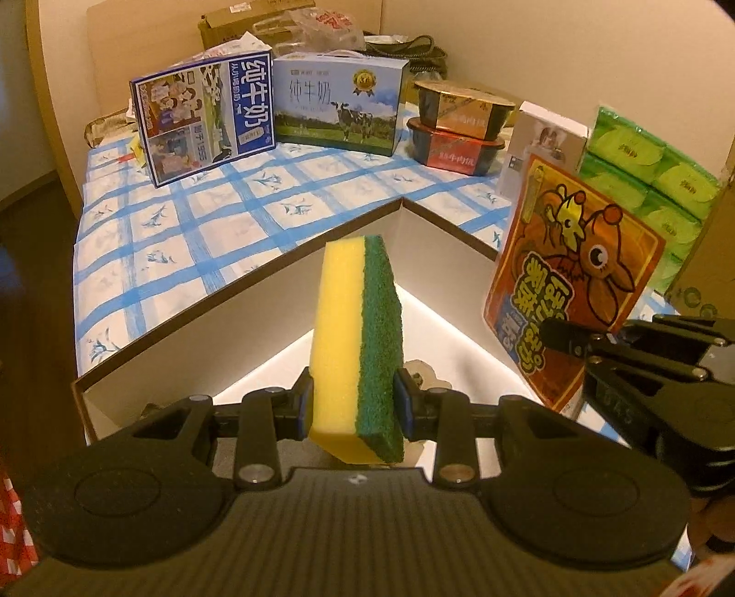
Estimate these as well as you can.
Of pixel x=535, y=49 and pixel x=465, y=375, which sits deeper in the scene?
Pixel x=535, y=49.
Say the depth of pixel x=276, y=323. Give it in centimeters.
30.6 centimeters.
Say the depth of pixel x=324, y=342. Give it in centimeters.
14.7 centimeters.
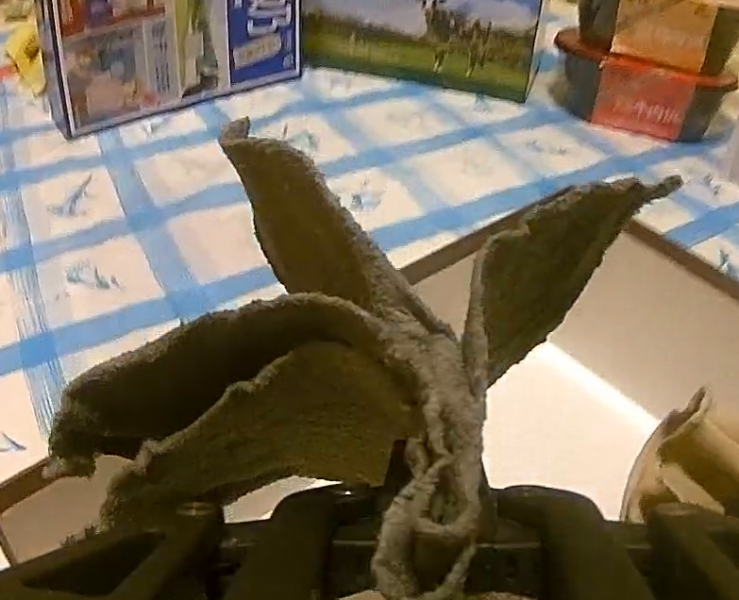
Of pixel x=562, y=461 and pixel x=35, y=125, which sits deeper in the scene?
Pixel x=35, y=125.
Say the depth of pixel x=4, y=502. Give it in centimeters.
22.1 centimeters.
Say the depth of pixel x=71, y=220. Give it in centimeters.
55.1 centimeters.
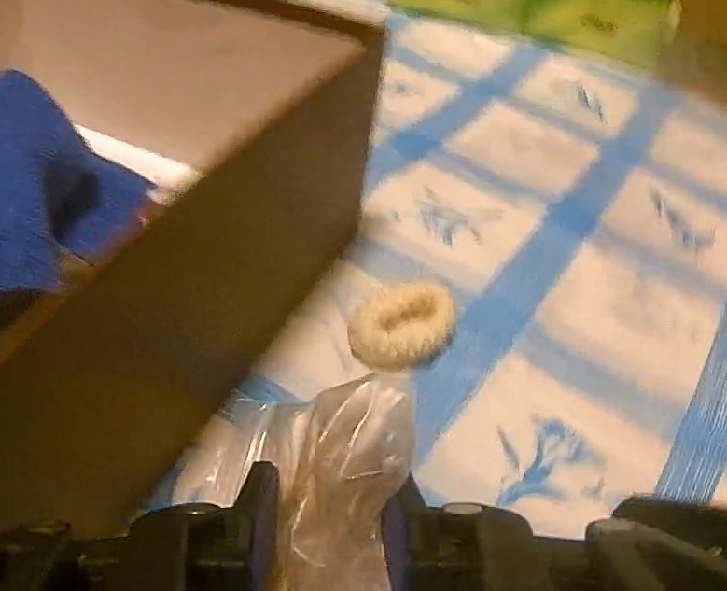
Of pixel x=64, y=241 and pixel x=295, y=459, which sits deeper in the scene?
Pixel x=64, y=241.
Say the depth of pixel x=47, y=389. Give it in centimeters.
15.8 centimeters.
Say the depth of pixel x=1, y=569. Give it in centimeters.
7.9 centimeters.
